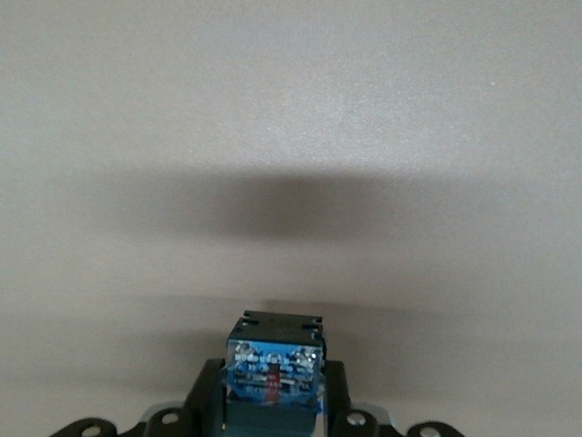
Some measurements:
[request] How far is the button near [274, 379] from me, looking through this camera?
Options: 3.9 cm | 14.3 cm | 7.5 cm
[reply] 14.3 cm
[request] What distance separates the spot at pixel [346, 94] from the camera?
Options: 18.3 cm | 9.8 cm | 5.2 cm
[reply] 18.3 cm
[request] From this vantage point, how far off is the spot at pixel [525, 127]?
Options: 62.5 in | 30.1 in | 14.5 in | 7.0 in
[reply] 7.0 in
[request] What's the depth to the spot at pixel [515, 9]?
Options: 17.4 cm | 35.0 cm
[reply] 17.4 cm
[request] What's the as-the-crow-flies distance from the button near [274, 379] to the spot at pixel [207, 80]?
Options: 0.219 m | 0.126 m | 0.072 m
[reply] 0.126 m
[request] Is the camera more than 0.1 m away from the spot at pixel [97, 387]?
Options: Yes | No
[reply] Yes
